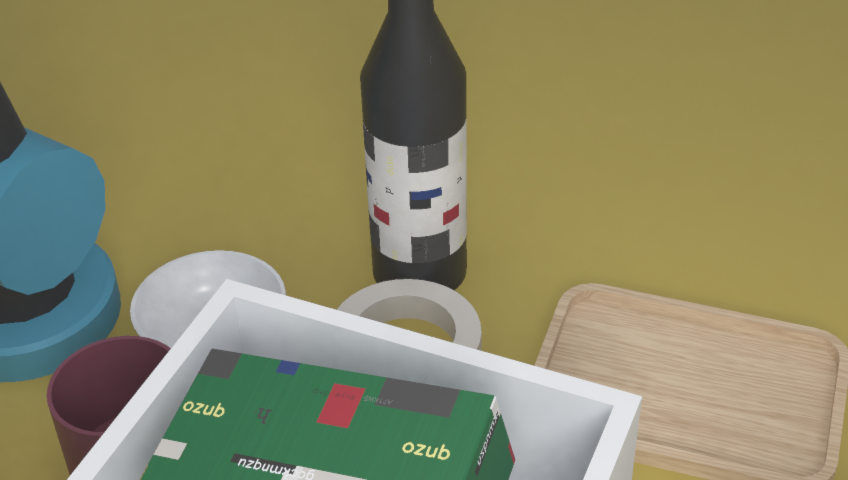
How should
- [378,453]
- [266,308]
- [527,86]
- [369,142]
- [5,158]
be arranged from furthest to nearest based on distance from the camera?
[527,86]
[369,142]
[5,158]
[266,308]
[378,453]

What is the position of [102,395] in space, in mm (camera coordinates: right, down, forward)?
(-225, 109, 912)

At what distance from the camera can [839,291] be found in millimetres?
1019

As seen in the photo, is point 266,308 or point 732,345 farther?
point 732,345

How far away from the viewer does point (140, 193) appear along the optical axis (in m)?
1.134

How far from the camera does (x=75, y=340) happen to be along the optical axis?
962 mm

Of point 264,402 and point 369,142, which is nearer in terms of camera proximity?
point 264,402

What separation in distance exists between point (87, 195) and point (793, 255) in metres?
0.554

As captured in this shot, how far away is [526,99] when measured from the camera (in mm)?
1230

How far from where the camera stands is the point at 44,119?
1.224 meters

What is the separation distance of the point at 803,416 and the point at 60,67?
788mm

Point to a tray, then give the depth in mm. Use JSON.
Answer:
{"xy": [708, 382], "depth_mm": 945}

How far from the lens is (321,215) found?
1106 millimetres

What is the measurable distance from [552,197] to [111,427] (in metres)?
0.517

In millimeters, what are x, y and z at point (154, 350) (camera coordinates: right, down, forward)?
(-184, 75, 888)

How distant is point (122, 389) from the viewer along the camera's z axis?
0.917 m

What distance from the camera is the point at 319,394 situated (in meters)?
0.683

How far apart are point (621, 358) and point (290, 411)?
0.358m
